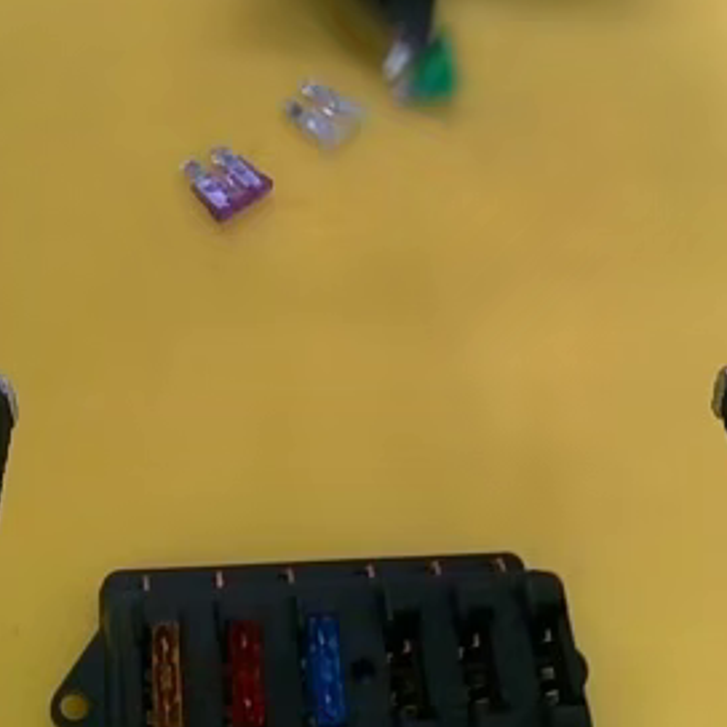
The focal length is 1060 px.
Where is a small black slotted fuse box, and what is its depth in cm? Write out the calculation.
Pixel: (271, 696)
Endpoints: (55, 716), (581, 660)
Apparent size = sqrt((581 - 55)^2 + (716 - 660)^2) = 529 px
Real size ≈ 10.0 cm
Depth = focal length * real size / apparent size = 1060 * 10.0 / 529 = 20.0 cm
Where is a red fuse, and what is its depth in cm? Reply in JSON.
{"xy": [241, 634], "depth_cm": 18.9}
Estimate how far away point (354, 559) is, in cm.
22.5
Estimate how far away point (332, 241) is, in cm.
26.4
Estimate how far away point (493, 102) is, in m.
0.296
